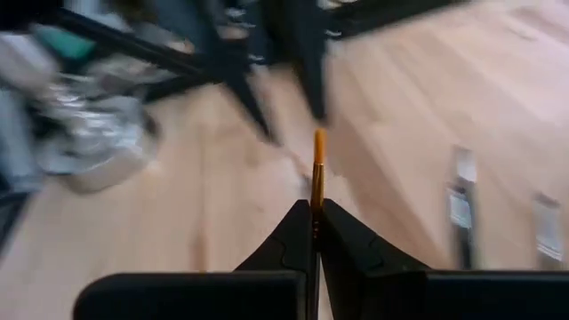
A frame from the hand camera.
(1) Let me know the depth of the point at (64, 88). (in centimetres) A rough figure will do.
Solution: 29 cm.
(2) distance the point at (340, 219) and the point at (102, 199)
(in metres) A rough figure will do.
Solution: 0.32 m.
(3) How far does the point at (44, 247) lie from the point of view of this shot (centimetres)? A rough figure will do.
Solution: 29 cm.
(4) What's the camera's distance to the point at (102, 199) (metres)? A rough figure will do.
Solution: 0.32 m.
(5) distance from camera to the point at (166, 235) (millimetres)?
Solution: 265 mm.
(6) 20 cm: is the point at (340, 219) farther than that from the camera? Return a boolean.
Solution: False
